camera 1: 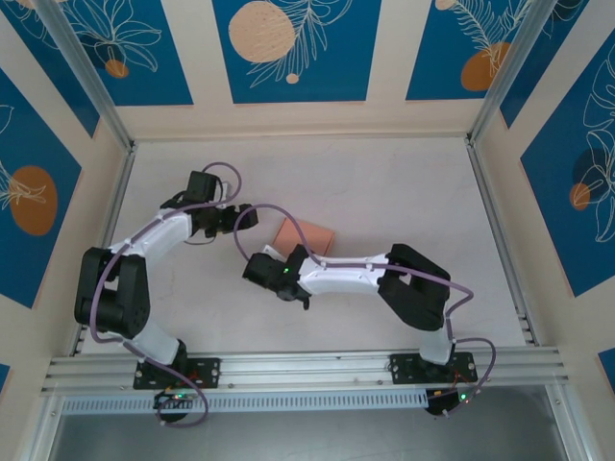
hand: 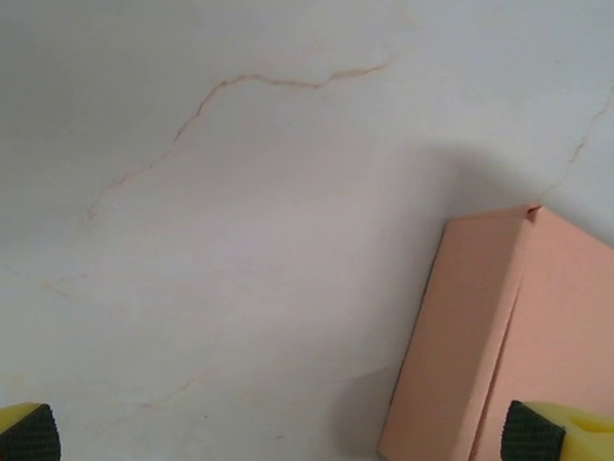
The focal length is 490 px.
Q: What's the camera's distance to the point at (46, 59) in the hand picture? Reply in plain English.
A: Roughly 6 in.
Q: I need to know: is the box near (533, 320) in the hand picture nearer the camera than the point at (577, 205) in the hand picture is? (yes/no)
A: yes
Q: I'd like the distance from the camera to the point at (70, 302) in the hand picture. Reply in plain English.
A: 6 in, roughly.
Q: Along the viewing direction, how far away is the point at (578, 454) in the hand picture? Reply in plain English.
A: 3 in, roughly.
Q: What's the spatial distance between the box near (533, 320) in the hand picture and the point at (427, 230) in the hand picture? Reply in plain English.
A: Looks like 2 in.
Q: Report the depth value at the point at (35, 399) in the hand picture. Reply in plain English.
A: 6 in, roughly.
